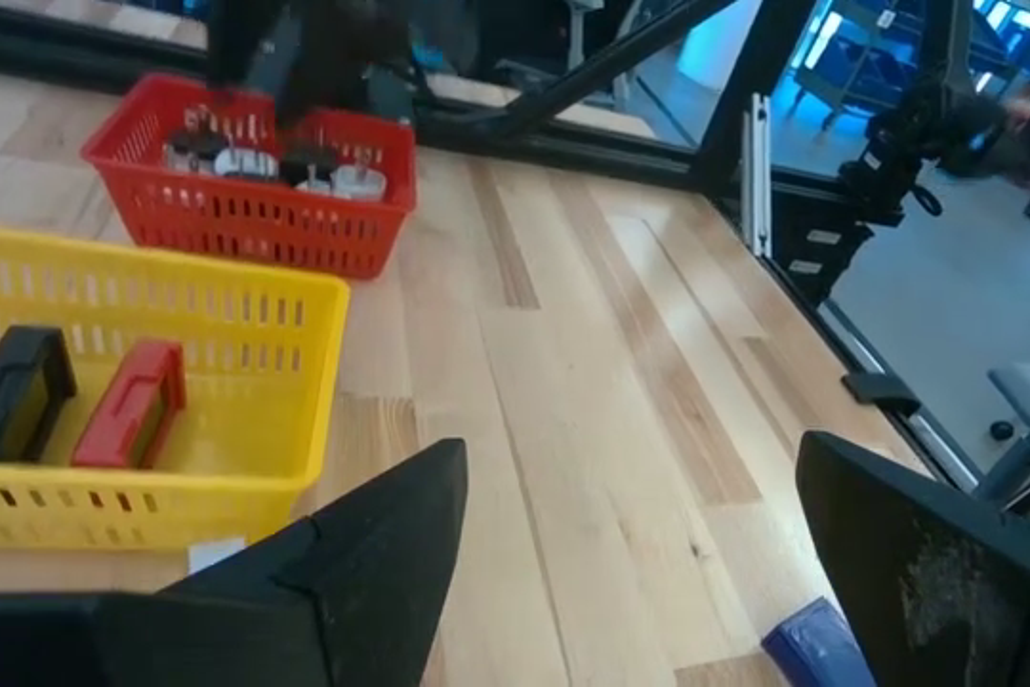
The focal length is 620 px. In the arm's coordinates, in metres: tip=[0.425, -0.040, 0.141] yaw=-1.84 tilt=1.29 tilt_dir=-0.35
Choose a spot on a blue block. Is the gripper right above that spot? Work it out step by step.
Blue block: at (811, 645)
Spot straight below the gripper: below the picture
Gap right in the picture ≈ 0.125 m
Gap up in the picture ≈ 0.053 m
Picture right, in the arm's axes = (cos(yaw), sin(yaw)) = (cos(-1.84), sin(-1.84)) = (-0.266, -0.964)
Picture up, in the arm's axes = (-sin(yaw), cos(yaw)) = (0.964, -0.266)
Move = gap right × picture right + gap up × picture up = 0.125 × (-0.266, -0.964) + 0.053 × (0.964, -0.266) = (0.018, -0.135) m
New position = tip + move = (0.425, -0.040) + (0.018, -0.135) = (0.443, -0.175) m
Distance to move = √(0.018² + (-0.135)²) = 0.136 m
Lined up (within 0.02 m)? 0.136 ≥ 0.02, so no
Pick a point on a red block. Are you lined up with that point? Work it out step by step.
Red block: at (142, 403)
Spot straight below the gripper: below the picture
Gap right in the picture ≈ -0.145 m
Gap up in the picture ≈ 0.089 m
Picture right, in the arm's axes = (cos(yaw), sin(yaw)) = (cos(-1.84), sin(-1.84)) = (-0.266, -0.964)
Picture up, in the arm's axes = (-sin(yaw), cos(yaw)) = (0.964, -0.266)
Move = gap right × picture right + gap up × picture up = -0.145 × (-0.266, -0.964) + 0.089 × (0.964, -0.266) = (0.124, 0.116) m
New position = tip + move = (0.425, -0.040) + (0.124, 0.116) = (0.549, 0.076) m
Distance to move = √(0.124² + 0.116²) = 0.170 m
Lined up (within 0.02 m)? 0.170 ≥ 0.02, so no
